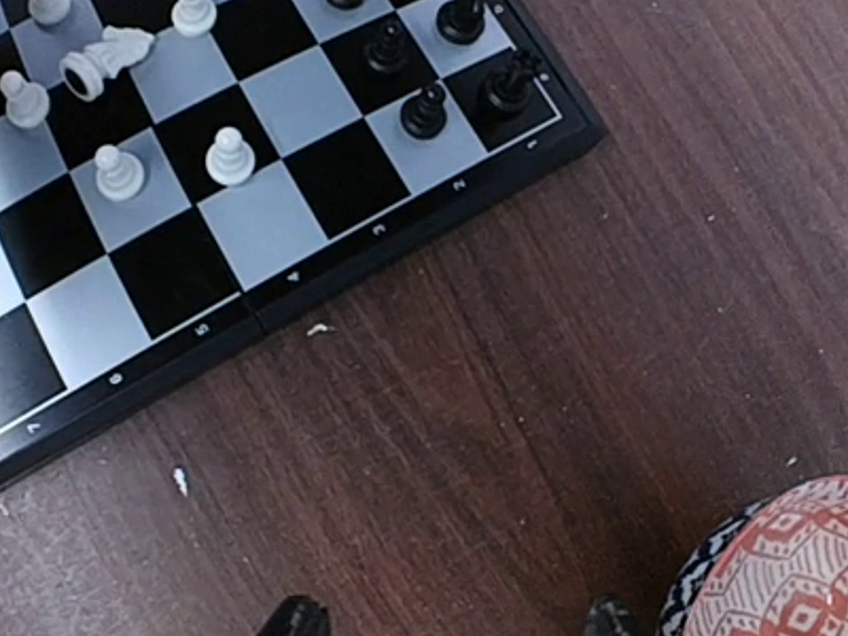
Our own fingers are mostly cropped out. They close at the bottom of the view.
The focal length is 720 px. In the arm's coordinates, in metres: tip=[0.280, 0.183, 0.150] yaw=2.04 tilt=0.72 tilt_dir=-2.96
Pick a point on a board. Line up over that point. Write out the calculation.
Board: at (58, 306)
Going straight down, the gripper lands at: (353, 524)
Offset right in the image ≈ -0.097 m
Offset up in the image ≈ 0.066 m
Image right, in the arm's axes = (cos(yaw), sin(yaw)) = (cos(2.04), sin(2.04)) = (-0.452, 0.892)
Image up, in the arm's axes = (-sin(yaw), cos(yaw)) = (-0.892, -0.452)
Move = offset right × image right + offset up × image up = -0.097 × (-0.452, 0.892) + 0.066 × (-0.892, -0.452) = (-0.015, -0.116) m
Target = tip + move = (0.280, 0.183) + (-0.015, -0.116) = (0.265, 0.067) m
Length of the move = √((-0.015)² + (-0.116)²) = 0.117 m
Lined up already (within 0.02 m)? 0.117 ≥ 0.02, so no
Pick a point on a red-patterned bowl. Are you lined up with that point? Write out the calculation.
Red-patterned bowl: at (802, 634)
Going straight down, the gripper lands at: (353, 524)
Offset right in the image ≈ 0.172 m
Offset up in the image ≈ -0.061 m
Image right, in the arm's axes = (cos(yaw), sin(yaw)) = (cos(2.04), sin(2.04)) = (-0.452, 0.892)
Image up, in the arm's axes = (-sin(yaw), cos(yaw)) = (-0.892, -0.452)
Move = offset right × image right + offset up × image up = 0.172 × (-0.452, 0.892) + (-0.061) × (-0.892, -0.452) = (-0.023, 0.181) m
Target = tip + move = (0.280, 0.183) + (-0.023, 0.181) = (0.257, 0.364) m
Length of the move = √((-0.023)² + 0.181²) = 0.182 m
Lined up (within 0.02 m)? 0.182 ≥ 0.02, so no
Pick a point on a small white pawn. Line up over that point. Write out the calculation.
Small white pawn: at (30, 100)
Going straight down, the gripper lands at: (353, 524)
Offset right in the image ≈ -0.114 m
Offset up in the image ≈ 0.132 m
Image right, in the arm's axes = (cos(yaw), sin(yaw)) = (cos(2.04), sin(2.04)) = (-0.452, 0.892)
Image up, in the arm's axes = (-sin(yaw), cos(yaw)) = (-0.892, -0.452)
Move = offset right × image right + offset up × image up = -0.114 × (-0.452, 0.892) + 0.132 × (-0.892, -0.452) = (-0.066, -0.161) m
Target = tip + move = (0.280, 0.183) + (-0.066, -0.161) = (0.214, 0.022) m
Length of the move = √((-0.066)² + (-0.161)²) = 0.174 m
Lined up already (within 0.02 m)? 0.174 ≥ 0.02, so no
